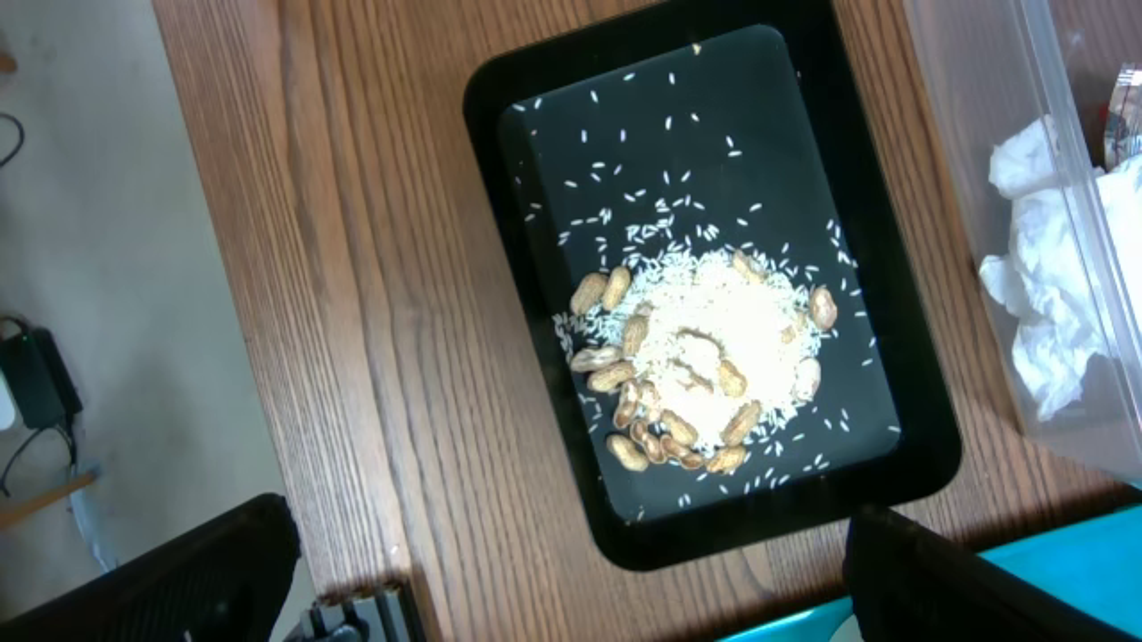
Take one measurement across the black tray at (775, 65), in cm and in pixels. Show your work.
True span ≈ 19.1 cm
Edge pixels: (530, 329), (894, 219)
Apparent span = √((894 - 530)² + (329 - 219)²) = 380 px
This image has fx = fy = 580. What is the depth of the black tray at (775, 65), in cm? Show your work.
Distance = focal length · true span / apparent span = 580 · 19.1 / 380 = 29.2 cm
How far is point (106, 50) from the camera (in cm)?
118.5
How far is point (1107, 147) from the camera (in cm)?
27.8
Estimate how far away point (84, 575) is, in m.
1.221
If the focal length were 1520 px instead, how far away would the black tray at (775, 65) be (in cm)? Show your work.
Distance = focal length · true span / apparent span = 1520 · 19.1 / 380 = 76.4 cm
